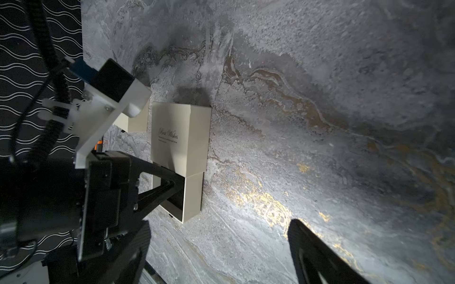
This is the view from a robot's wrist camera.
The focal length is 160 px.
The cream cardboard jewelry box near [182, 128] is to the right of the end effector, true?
No
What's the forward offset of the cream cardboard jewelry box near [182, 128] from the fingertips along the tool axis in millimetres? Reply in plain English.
The axial distance from the jaws to the cream cardboard jewelry box near [182, 128] is 108 mm.
